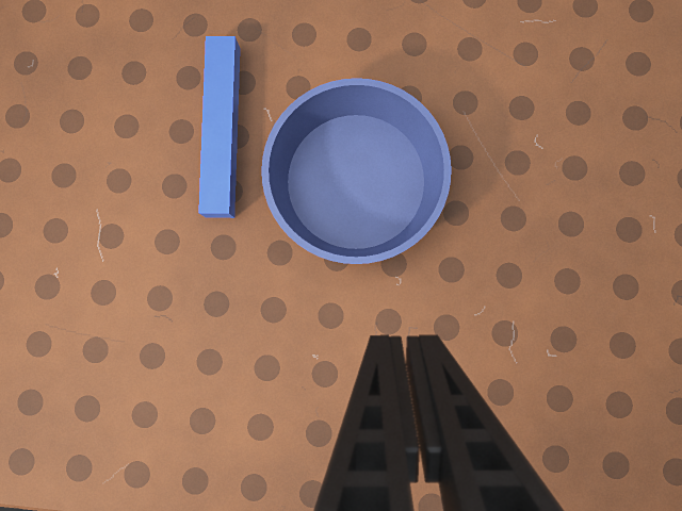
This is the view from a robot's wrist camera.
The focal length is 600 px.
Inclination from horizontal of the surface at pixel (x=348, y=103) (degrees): 73 deg
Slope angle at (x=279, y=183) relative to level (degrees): 74 deg
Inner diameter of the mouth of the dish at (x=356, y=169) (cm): 8 cm
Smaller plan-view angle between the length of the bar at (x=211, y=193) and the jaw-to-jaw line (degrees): 89 deg
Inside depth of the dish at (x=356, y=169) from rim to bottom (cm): 2 cm
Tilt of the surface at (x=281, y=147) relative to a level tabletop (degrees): 76 deg
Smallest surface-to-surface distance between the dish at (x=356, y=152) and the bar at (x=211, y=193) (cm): 2 cm
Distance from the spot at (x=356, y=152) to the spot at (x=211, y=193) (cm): 7 cm
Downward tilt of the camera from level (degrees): 84 deg
